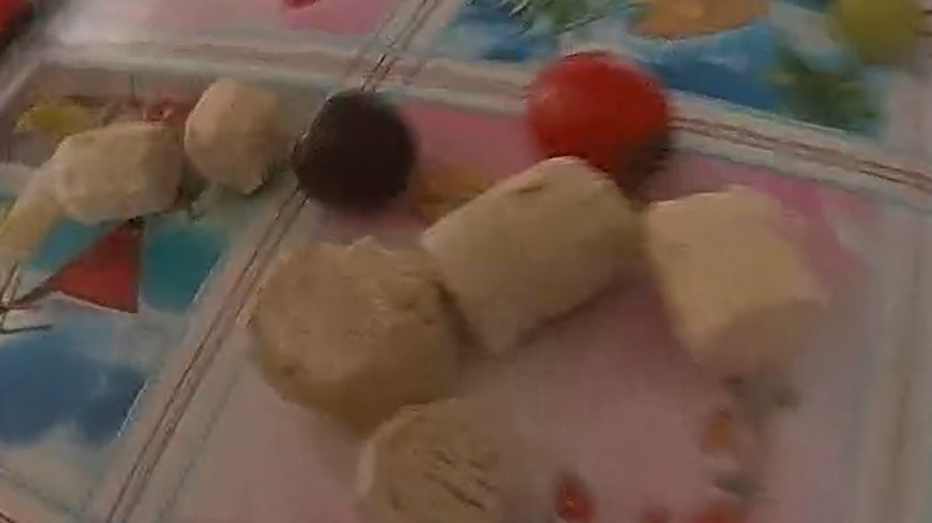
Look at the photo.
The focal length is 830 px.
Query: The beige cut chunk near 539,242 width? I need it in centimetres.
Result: 3.6 centimetres
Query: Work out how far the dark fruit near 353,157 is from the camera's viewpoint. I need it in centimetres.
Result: 17.5 centimetres
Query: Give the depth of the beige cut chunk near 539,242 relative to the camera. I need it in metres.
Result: 0.151 metres
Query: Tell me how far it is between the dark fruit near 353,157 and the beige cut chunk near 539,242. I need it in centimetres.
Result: 5.2 centimetres
